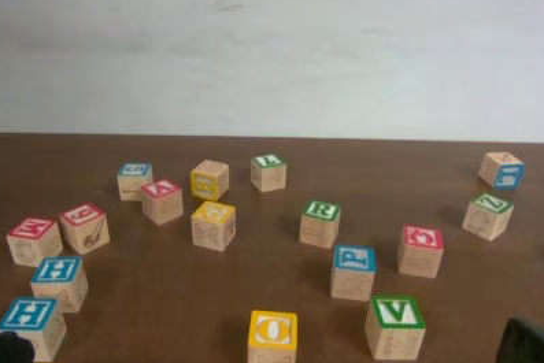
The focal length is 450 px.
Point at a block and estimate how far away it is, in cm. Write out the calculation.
Location: (273, 334)
Opposite edges: (248, 343), (295, 347)
Span in pixels = sqrt((295 - 248)**2 + (347 - 343)**2) = 47 px
Physical span ~ 3.0 cm
Depth = focal length * physical span / span in pixels = 450 * 3.0 / 47 = 28.7 cm
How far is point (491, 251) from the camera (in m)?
0.410
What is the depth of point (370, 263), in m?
0.344
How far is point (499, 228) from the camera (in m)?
0.424
